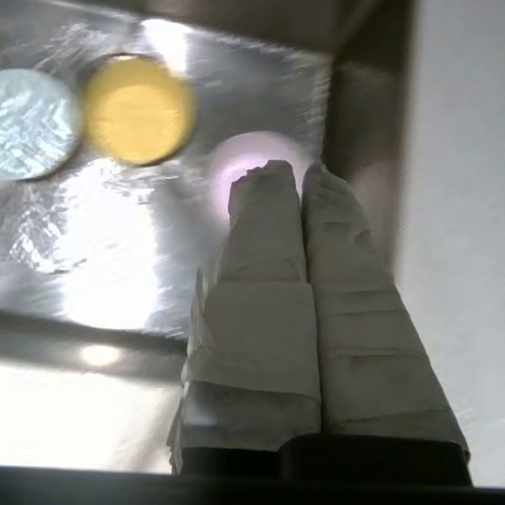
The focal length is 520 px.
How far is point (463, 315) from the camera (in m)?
0.41
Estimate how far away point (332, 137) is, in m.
0.62
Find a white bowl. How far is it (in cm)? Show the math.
Position in the image: (17, 124)
Edges: (7, 69), (23, 179)
Apparent span = √((23 − 7)² + (179 − 69)²) = 111 px
Real span ≈ 12.6 cm
Depth = focal length × real span ÷ apparent span = 520 × 12.6 ÷ 111 = 59.0 cm
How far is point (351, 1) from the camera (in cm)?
56.6
